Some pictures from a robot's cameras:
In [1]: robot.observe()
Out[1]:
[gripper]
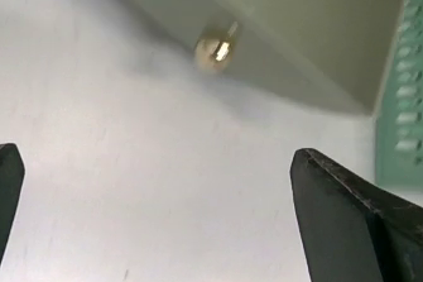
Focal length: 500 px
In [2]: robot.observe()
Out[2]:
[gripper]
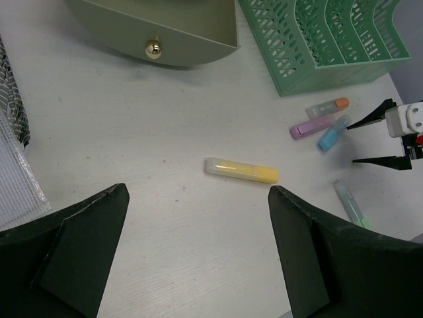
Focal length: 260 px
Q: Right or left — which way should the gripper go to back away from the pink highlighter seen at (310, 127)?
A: Left
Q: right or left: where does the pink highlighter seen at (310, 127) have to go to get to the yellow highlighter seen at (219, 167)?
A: Left
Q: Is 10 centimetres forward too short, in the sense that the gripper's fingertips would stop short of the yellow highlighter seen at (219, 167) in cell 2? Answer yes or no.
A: Yes
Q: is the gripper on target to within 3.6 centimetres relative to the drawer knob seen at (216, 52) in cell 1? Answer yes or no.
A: No
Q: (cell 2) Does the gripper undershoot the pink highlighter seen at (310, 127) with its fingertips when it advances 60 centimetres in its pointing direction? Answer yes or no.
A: No
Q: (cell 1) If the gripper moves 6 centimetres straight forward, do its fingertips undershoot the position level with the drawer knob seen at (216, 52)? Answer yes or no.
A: Yes
